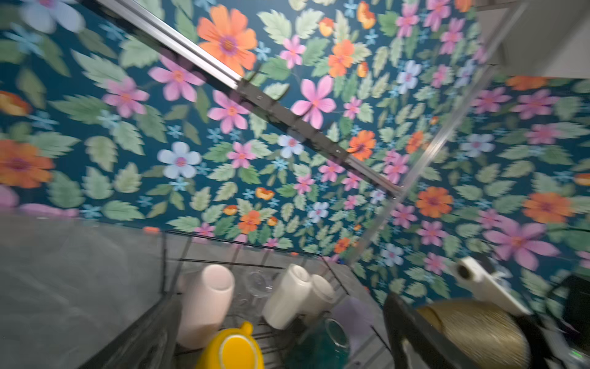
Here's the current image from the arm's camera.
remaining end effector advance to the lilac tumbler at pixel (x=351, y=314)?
Something like 19.9 cm.
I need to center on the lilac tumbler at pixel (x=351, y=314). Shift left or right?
The lilac tumbler at pixel (x=351, y=314)? right.
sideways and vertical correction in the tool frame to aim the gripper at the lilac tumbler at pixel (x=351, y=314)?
You'd move 13.4 cm to the right and 31.8 cm down.
